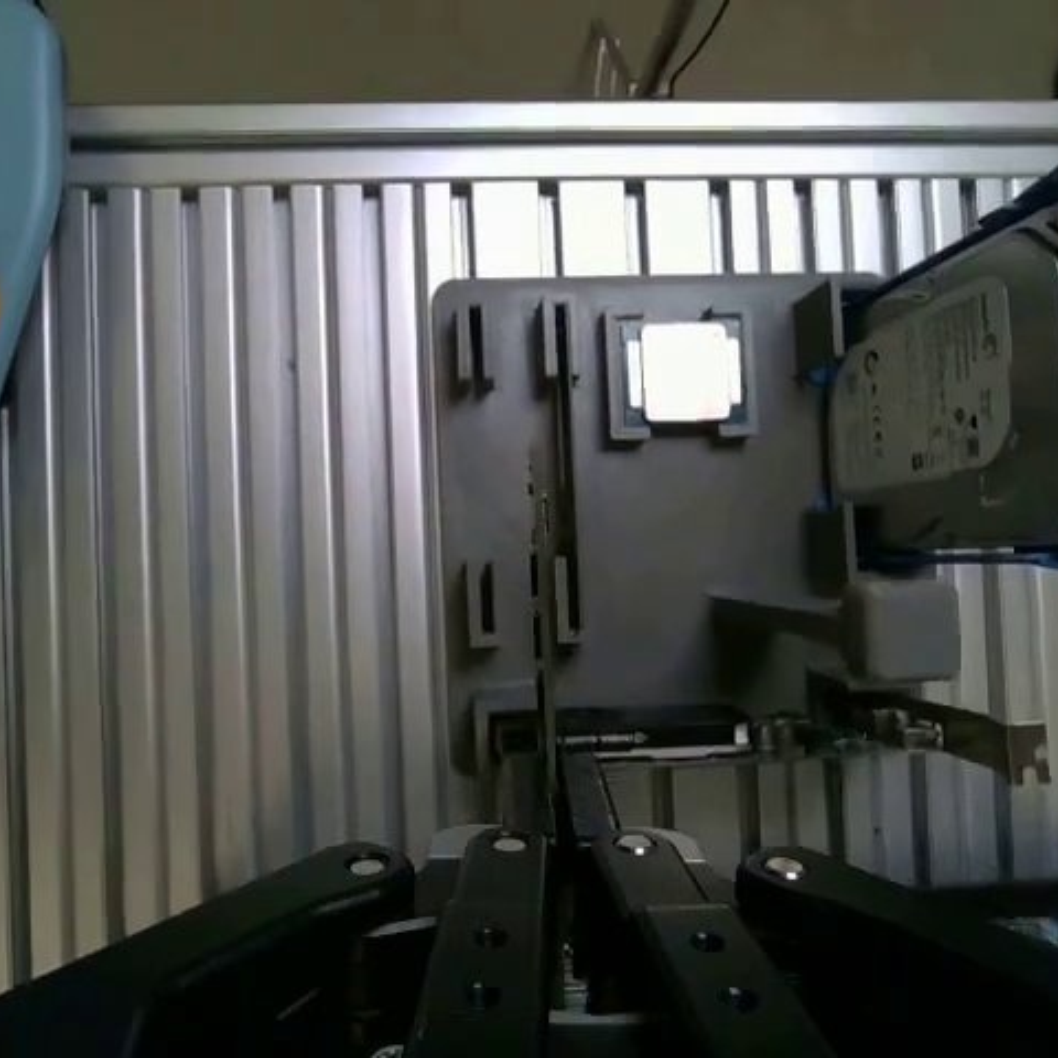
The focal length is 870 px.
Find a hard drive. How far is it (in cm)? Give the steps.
Location: (986, 428)
Opposite edges: (988, 217), (988, 552)
Apparent size = 552 − 217 = 335 px
Actual size ≈ 10.6 cm
Distance = focal length × actual size / apparent size = 870 × 10.6 / 335 = 27.5 cm
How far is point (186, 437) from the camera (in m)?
0.381
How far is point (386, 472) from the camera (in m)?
0.384
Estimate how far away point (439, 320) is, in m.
0.380
